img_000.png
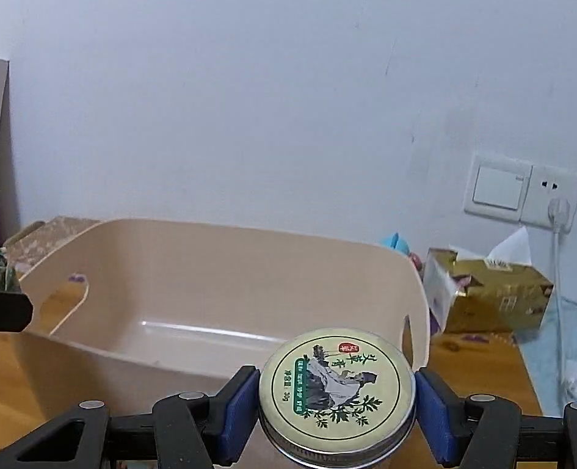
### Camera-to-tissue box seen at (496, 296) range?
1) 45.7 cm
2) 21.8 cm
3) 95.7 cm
1

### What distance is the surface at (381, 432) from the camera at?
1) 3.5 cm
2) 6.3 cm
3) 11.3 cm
3

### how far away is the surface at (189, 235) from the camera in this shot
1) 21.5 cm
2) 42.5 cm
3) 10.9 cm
2

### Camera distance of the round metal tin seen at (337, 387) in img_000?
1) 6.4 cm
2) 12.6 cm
2

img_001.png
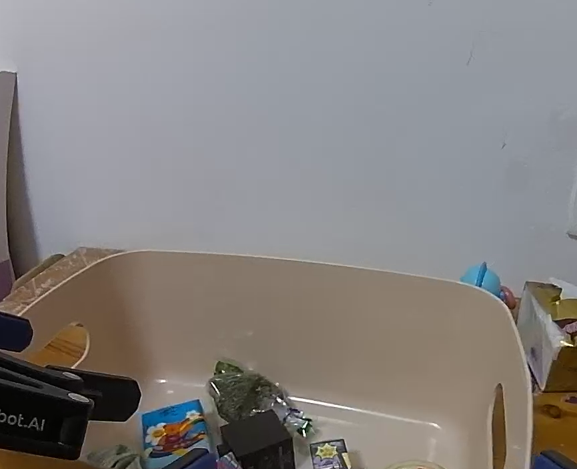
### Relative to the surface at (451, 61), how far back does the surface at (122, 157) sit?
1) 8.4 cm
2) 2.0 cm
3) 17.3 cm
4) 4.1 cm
3

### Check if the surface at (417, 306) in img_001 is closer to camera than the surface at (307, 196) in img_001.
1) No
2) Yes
2

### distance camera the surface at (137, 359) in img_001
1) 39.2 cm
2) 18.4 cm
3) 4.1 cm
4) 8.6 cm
1

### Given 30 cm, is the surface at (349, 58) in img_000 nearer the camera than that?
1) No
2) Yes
1

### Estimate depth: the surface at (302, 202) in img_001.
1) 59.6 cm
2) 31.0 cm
1

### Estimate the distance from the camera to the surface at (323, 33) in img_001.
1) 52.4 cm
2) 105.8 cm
1

